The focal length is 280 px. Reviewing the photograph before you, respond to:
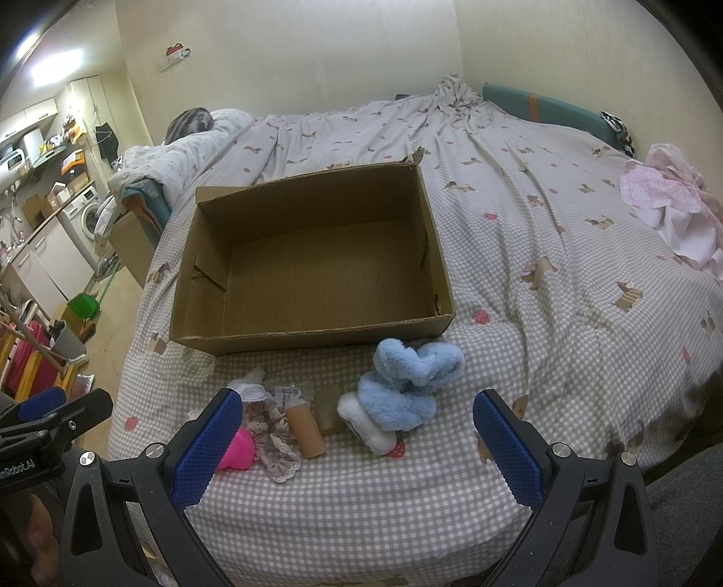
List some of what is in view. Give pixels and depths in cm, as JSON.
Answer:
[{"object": "blue plush slippers", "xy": [407, 384], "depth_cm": 22.3}, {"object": "cardboard box", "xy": [312, 337], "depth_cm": 24.6}, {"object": "bed", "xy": [542, 253], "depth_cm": 31.7}]

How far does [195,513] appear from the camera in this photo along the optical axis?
0.180 m

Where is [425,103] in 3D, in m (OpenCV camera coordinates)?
(0.366, -1.156, 1.183)

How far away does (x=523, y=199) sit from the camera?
0.421 metres

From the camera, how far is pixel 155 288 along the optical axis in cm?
46.4

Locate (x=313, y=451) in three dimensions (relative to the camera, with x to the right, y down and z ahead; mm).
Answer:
(-42, 126, 229)

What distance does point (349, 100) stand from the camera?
1380 millimetres

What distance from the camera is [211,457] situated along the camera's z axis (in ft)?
0.249

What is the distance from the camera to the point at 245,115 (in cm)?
105.6

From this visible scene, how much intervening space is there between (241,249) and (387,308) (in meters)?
0.242

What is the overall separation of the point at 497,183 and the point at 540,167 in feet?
0.808

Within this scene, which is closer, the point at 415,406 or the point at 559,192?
the point at 415,406

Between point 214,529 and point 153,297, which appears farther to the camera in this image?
point 153,297

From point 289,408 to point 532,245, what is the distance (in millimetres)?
393

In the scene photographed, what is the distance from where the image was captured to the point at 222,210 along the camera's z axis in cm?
32.1

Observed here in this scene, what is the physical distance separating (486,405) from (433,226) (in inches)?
7.94

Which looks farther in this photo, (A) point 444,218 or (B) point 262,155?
(B) point 262,155

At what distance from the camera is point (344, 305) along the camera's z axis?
1.114 ft
